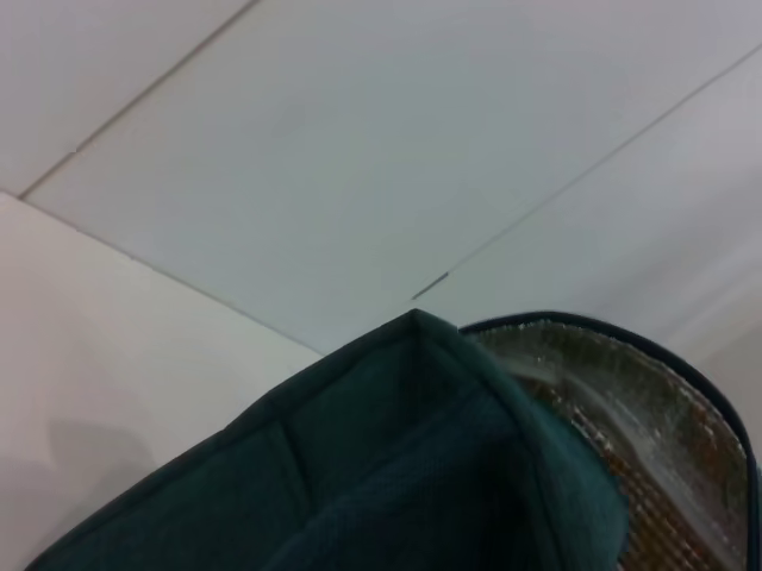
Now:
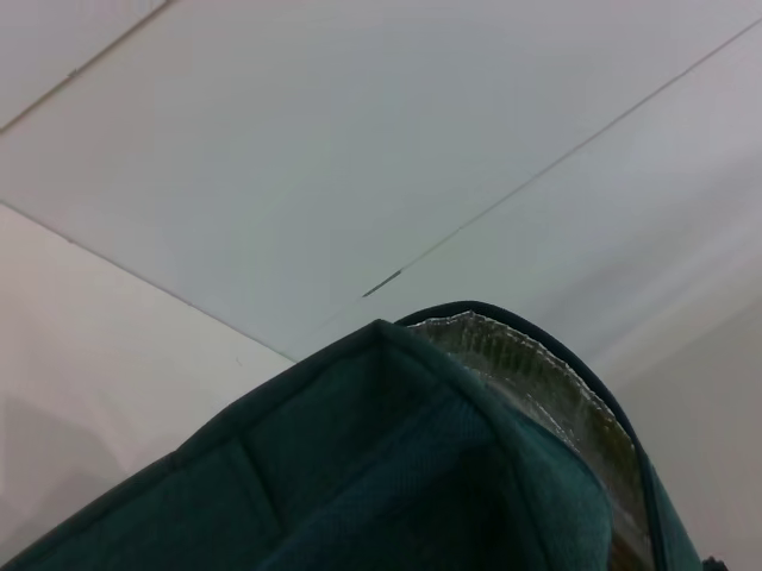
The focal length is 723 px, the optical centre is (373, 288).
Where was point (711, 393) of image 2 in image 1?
out of view
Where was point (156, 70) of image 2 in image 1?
[211, 96]
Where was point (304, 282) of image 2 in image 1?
[352, 288]
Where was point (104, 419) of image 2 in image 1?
[172, 430]
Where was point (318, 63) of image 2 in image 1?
[365, 80]
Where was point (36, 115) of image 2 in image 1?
[100, 144]
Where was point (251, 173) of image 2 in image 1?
[302, 187]
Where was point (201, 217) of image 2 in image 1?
[254, 230]
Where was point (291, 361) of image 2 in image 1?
hidden
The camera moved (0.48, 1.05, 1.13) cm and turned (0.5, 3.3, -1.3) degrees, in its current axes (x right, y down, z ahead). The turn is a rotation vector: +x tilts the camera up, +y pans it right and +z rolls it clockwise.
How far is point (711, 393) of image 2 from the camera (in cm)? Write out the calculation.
Match in image 1: out of view, so can't triangulate
Depth ≈ 154.6 cm
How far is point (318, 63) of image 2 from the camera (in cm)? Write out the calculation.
Match in image 1: (365, 80)
Lens distortion: small
With the camera's turn undone = (365, 80) rotated by (-0.5, -3.3, 1.3) degrees = (328, 86)
Shift in y = 86 - 63 = 23 px
Pixels from centre = 86 - 288 = -202 px
Depth = (focal length * move down - pixels from centre * move ahead) / shift = (723 * 1.05 - (-202) * 1.13) / 23 = (759.15 - (-228.26)) / 23 = 987.41 / 23 = 42.9 cm
